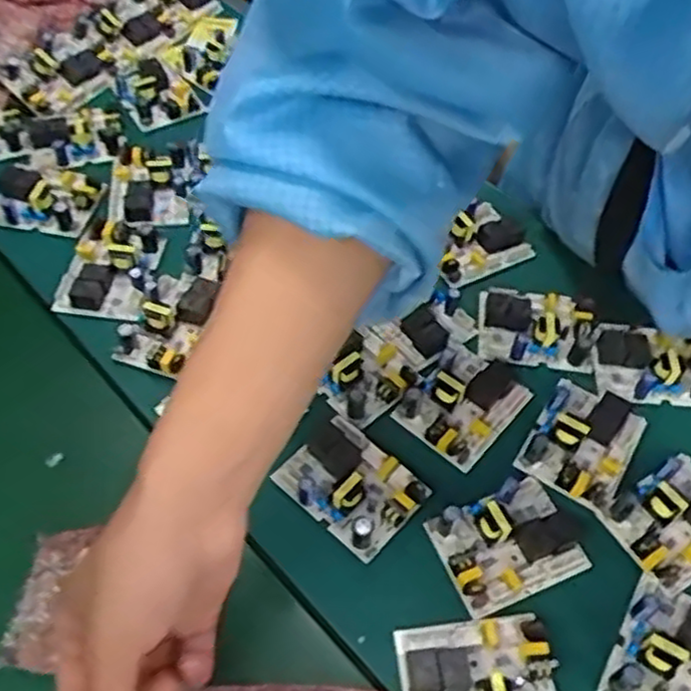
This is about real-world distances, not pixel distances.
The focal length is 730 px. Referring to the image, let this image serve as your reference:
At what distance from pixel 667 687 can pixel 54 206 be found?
1.764 feet

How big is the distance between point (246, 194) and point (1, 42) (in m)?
0.542

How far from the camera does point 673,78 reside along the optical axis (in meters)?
0.280

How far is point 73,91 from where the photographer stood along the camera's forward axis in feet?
2.343

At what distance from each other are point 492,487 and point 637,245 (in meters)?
0.182

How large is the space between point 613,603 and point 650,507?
0.064 m

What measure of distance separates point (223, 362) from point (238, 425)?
29mm

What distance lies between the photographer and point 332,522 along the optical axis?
17.38 inches

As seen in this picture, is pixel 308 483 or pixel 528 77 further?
pixel 308 483

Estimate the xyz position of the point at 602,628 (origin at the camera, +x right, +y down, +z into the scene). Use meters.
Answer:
(0.143, 0.158, 0.410)

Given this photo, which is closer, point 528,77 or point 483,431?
point 528,77

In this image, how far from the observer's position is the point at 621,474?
1.527 ft

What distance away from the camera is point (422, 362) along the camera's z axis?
20.28 inches

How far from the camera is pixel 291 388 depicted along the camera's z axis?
33.1 centimetres

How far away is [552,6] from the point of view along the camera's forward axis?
26.9 cm

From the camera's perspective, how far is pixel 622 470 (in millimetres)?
466

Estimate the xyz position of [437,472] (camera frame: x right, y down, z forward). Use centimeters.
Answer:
(5.8, 8.1, 46.6)

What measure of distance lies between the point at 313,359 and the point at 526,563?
0.199 metres

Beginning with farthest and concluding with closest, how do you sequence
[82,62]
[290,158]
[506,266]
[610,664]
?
[82,62]
[506,266]
[610,664]
[290,158]

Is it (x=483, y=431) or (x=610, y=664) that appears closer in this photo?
(x=610, y=664)

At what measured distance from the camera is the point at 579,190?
507 mm

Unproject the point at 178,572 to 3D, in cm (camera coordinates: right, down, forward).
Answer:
(-7.1, 9.7, 31.4)

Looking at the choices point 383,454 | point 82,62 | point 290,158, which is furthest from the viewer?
point 82,62
